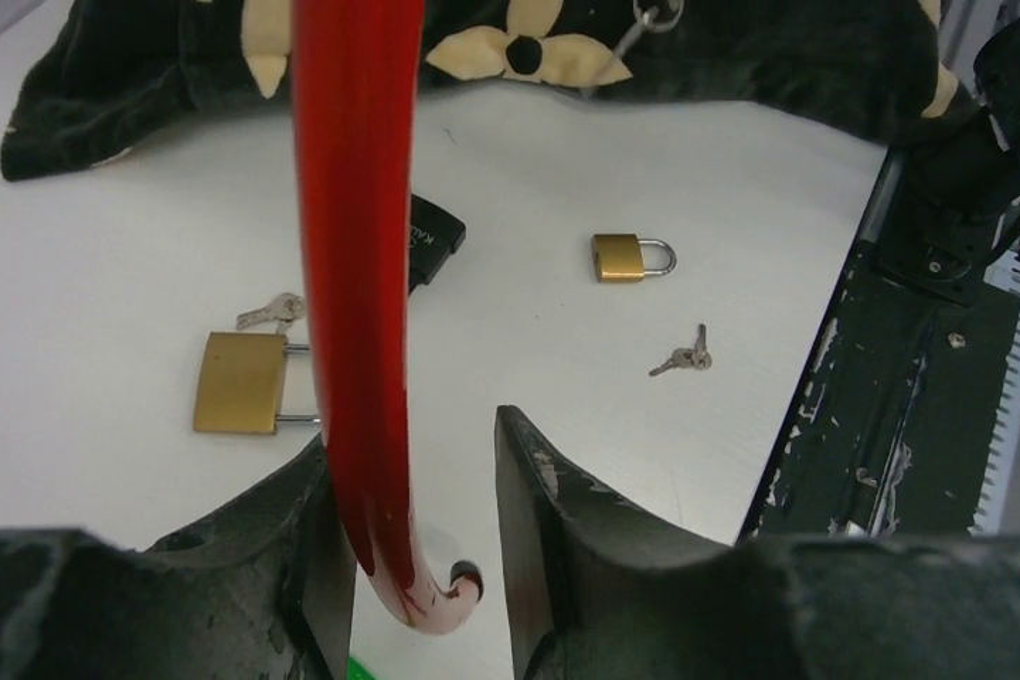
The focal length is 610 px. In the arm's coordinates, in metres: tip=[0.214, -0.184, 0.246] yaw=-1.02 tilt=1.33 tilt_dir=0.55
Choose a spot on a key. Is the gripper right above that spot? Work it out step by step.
Key: pixel (682, 357)
Spot straight below the gripper: (430, 418)
Error right in the picture: about 0.163 m
Error up in the picture: about 0.119 m
Picture right, in the arm's axes = (cos(yaw), sin(yaw)) = (cos(-1.02), sin(-1.02)) = (0.523, -0.852)
Picture up, in the arm's axes = (-sin(yaw), cos(yaw)) = (0.852, 0.523)
Move = error right * picture right + error up * picture up = 0.163 * (0.523, -0.852) + 0.119 * (0.852, 0.523) = (0.187, -0.077) m
New position = tip + move = (0.214, -0.184) + (0.187, -0.077) = (0.401, -0.261) m
Length of the move = sqrt(0.187^2 + (-0.077)^2) = 0.202 m
Lined up (within 0.02 m)? 0.202 >= 0.02, so no
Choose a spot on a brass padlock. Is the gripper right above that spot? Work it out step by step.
Brass padlock: pixel (618, 262)
Spot straight below the gripper: (430, 418)
Error right in the picture: about 0.127 m
Error up in the picture: about 0.187 m
Picture right, in the arm's axes = (cos(yaw), sin(yaw)) = (cos(-1.02), sin(-1.02)) = (0.523, -0.852)
Picture up, in the arm's axes = (-sin(yaw), cos(yaw)) = (0.852, 0.523)
Move = error right * picture right + error up * picture up = 0.127 * (0.523, -0.852) + 0.187 * (0.852, 0.523) = (0.226, -0.010) m
New position = tip + move = (0.214, -0.184) + (0.226, -0.010) = (0.440, -0.194) m
Length of the move = sqrt(0.226^2 + (-0.010)^2) = 0.226 m
Lined up (within 0.02 m)? 0.226 >= 0.02, so no
